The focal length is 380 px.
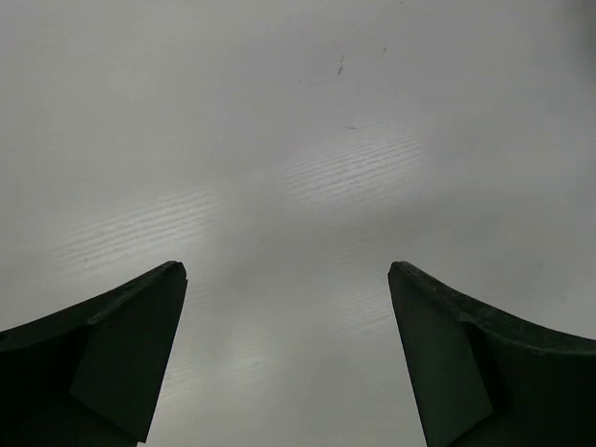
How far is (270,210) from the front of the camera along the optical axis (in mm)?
322

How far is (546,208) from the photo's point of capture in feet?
1.168

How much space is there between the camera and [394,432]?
0.343m

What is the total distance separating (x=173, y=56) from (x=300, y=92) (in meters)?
0.108

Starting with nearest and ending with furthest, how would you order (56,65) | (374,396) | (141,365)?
(141,365), (56,65), (374,396)

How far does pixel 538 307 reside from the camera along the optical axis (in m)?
0.359

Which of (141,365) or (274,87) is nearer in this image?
(141,365)

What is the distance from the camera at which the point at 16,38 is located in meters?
0.292

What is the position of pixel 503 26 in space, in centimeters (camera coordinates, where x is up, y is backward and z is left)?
(18.3, -34.4, -19.0)

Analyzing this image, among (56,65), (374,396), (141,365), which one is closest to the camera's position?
(141,365)

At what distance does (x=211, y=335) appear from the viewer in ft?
1.052

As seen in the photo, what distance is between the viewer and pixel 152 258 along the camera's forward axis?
311 mm

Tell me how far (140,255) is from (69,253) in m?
0.055

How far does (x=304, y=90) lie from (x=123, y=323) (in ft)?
0.883

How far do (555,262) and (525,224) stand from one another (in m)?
0.050

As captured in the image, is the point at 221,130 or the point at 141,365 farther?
the point at 221,130

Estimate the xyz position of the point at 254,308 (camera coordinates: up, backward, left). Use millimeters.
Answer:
(-73, -324, 38)

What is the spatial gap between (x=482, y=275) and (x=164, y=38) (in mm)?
348

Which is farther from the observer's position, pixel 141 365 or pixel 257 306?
pixel 257 306

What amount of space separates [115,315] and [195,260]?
225mm

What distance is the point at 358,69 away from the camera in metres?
0.328

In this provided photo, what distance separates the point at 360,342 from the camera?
336mm

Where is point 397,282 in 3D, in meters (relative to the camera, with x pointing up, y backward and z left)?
(-0.022, -0.139, -0.037)
